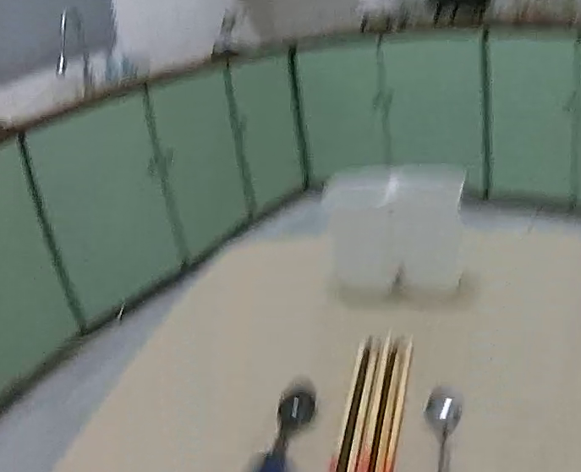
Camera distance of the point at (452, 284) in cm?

57.5

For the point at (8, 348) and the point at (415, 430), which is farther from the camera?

point at (8, 348)

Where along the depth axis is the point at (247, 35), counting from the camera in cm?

290.8

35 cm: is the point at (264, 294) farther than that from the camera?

Yes.

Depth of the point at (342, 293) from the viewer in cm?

62.0

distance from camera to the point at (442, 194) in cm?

52.5

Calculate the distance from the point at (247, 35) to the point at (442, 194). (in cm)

267.7

